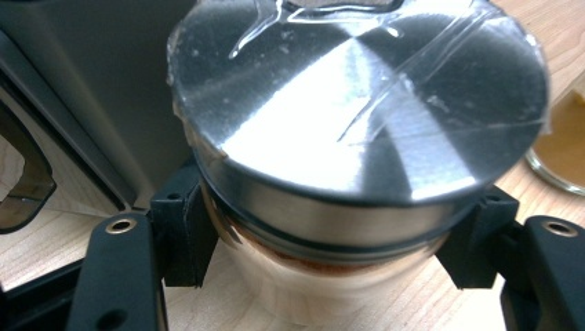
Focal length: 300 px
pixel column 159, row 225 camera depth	74 millimeters
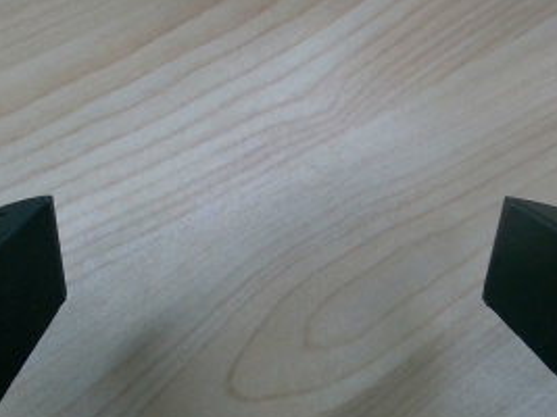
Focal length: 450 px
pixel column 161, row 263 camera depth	166 millimeters
